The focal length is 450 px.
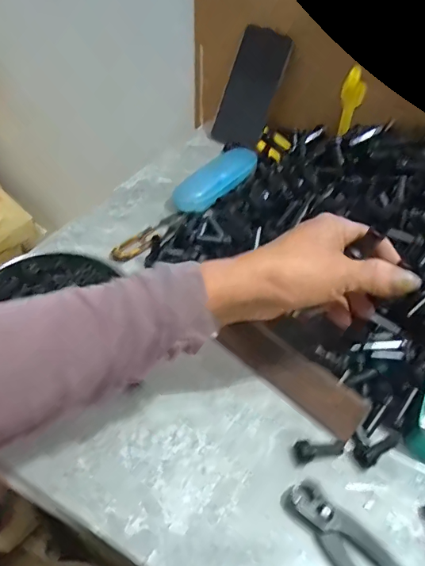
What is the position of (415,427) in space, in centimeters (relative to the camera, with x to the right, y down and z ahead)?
(16.4, 11.7, 36.3)

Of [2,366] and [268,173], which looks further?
[268,173]

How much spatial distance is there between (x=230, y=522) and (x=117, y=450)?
0.099 m

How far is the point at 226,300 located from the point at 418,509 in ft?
0.725

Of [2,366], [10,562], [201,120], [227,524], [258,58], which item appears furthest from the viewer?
[10,562]

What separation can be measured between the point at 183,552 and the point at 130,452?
8.1cm

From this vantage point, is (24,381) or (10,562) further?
(10,562)

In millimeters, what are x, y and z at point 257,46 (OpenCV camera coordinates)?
(64, -340, 645)

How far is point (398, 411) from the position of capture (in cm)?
37.8

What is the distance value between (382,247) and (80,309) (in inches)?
8.50

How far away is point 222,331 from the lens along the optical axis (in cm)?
42.6

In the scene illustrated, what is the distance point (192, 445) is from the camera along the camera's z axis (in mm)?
355

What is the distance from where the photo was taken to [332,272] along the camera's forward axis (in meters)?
0.300

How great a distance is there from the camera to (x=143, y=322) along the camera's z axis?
0.855 feet

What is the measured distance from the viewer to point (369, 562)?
12.00 inches

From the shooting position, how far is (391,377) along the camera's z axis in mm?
396

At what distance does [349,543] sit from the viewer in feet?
1.024

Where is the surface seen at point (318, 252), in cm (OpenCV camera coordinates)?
(7.2, -2.1, 30.4)

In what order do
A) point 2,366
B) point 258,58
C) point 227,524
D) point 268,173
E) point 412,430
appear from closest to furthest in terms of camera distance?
point 2,366, point 227,524, point 412,430, point 268,173, point 258,58

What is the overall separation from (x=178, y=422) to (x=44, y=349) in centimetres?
16.0

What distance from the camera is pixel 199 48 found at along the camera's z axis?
733 mm

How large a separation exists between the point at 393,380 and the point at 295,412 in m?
0.093

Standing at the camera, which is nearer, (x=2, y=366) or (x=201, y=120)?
(x=2, y=366)
